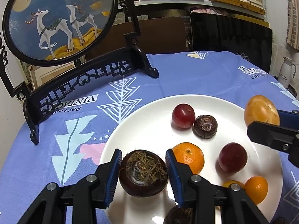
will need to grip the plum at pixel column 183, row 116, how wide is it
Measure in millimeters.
Approx. 37 mm.
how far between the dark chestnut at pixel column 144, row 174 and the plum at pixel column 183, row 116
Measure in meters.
Approx. 0.126 m.
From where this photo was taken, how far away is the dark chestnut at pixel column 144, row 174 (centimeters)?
Approx. 9.4 cm.
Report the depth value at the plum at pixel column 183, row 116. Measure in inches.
Approx. 7.7 in.
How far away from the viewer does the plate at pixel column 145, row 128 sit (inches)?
Approx. 8.6 in.
